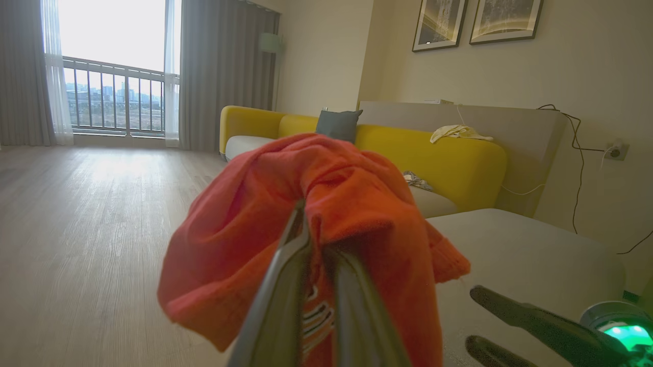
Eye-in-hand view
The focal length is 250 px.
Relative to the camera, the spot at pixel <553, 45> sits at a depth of 142 cm.
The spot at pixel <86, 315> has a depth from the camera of 71 cm.
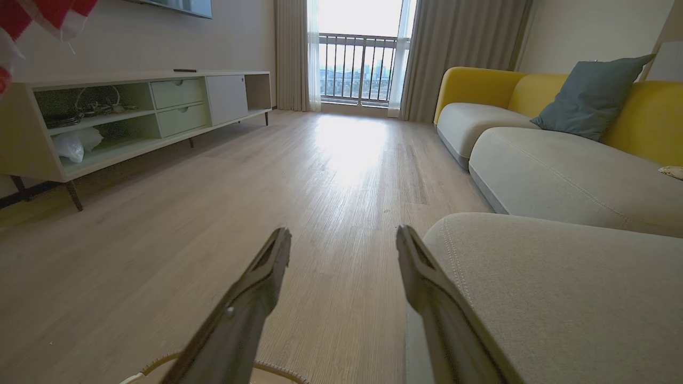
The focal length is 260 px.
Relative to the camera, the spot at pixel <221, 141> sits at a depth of 206 cm.
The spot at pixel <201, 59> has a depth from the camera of 207 cm.
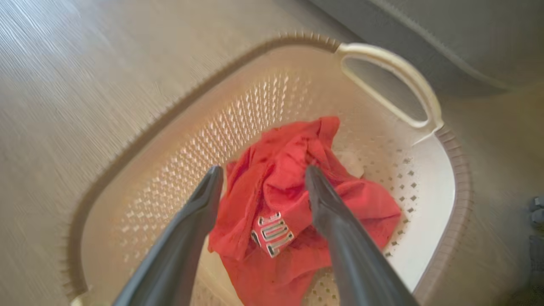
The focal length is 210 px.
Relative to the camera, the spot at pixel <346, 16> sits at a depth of 31 cm.
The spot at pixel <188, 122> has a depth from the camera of 18 cm.
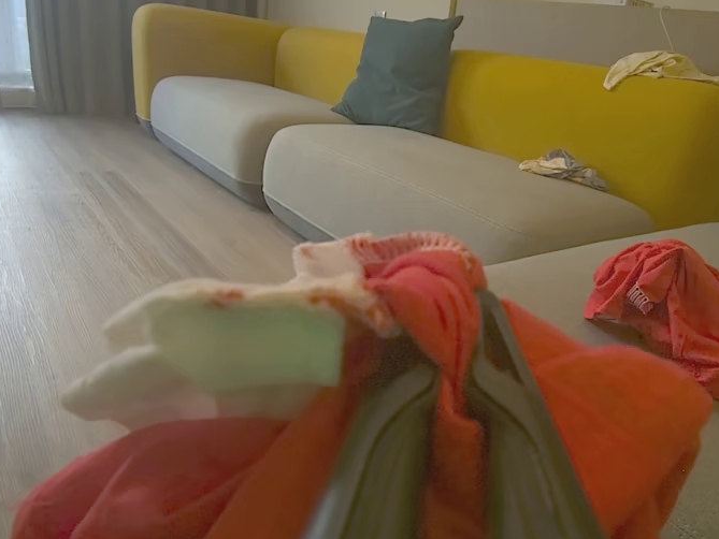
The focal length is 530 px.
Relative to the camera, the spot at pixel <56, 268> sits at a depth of 144 cm.
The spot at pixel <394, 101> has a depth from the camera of 188 cm.
